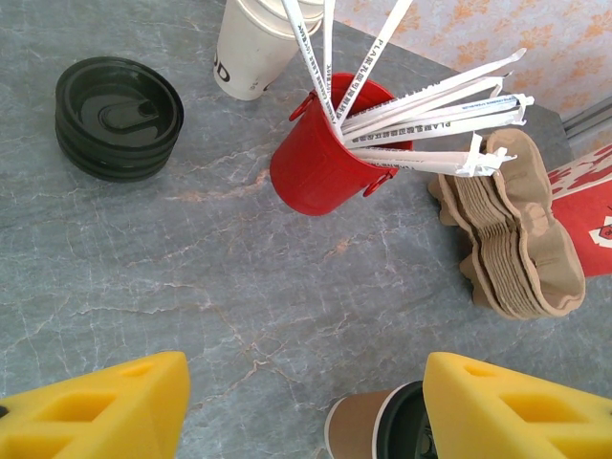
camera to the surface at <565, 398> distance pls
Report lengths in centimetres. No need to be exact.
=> approx. 7 cm
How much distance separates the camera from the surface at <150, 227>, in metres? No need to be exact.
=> approx. 0.33 m
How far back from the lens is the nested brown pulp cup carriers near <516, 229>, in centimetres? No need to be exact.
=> approx. 41 cm
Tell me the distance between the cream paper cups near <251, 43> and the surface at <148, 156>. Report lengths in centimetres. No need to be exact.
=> approx. 14 cm
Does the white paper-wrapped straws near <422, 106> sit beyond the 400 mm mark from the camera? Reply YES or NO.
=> NO
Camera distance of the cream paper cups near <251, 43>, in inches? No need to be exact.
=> approx. 13 in
